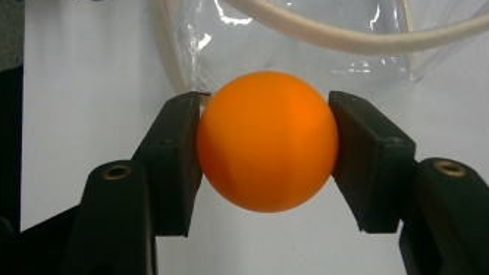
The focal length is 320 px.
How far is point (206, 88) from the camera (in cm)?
31.7
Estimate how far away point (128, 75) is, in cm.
32.0
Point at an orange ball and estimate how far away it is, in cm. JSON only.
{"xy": [266, 131], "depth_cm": 8.8}
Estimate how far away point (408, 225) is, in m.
0.08
